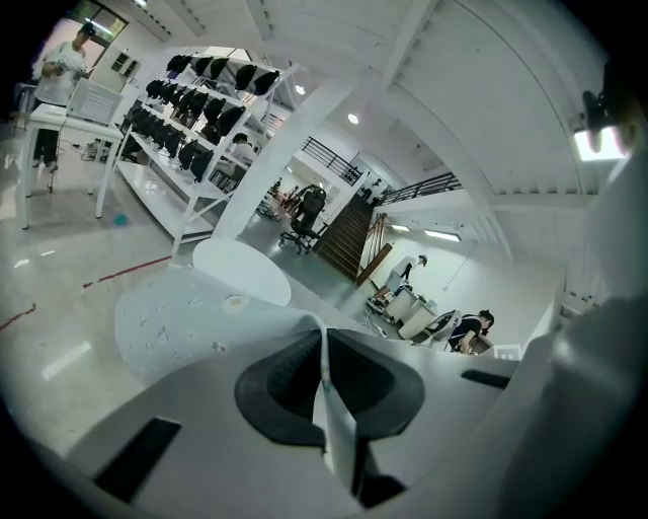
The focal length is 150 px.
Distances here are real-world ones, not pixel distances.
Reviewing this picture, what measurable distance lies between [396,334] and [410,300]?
0.947 m

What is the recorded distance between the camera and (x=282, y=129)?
1.256 m

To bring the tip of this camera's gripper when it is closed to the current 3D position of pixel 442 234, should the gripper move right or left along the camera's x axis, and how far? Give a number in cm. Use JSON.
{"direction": "right", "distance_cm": 276.1}

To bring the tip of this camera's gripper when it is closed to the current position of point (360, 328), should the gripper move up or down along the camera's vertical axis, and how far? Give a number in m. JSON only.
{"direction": "down", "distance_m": 0.895}

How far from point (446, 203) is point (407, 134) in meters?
4.907

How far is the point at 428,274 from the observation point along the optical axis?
3412mm

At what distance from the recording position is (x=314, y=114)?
4.159 feet

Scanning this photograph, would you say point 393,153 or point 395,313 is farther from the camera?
point 393,153

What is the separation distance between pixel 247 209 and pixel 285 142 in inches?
32.11

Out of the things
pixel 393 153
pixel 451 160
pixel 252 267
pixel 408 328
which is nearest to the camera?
pixel 252 267

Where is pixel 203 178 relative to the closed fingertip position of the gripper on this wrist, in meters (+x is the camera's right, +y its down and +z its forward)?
(-0.960, -0.685, 0.863)

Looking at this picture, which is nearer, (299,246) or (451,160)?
(451,160)

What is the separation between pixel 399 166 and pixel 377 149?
130.3 cm

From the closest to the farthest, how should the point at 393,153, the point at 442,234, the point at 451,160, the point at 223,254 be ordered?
1. the point at 223,254
2. the point at 451,160
3. the point at 442,234
4. the point at 393,153

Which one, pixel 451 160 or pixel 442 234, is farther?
pixel 442 234

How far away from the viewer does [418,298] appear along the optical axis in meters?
3.011

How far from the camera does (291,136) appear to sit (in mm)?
1316

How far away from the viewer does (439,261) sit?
3.298 m

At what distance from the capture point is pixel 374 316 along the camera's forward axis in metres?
2.511

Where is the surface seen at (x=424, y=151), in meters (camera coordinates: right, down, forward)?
(4.412, -4.549, 5.089)

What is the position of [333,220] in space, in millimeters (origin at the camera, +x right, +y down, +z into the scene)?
(267, -839, 3411)

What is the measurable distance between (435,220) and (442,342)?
307.2cm

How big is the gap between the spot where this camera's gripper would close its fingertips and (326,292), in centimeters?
206.2

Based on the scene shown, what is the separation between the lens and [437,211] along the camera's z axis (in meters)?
2.768

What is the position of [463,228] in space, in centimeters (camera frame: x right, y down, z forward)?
(311.6, -63.8, 265.5)

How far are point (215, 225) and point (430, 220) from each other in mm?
4599

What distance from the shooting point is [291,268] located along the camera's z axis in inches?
80.17
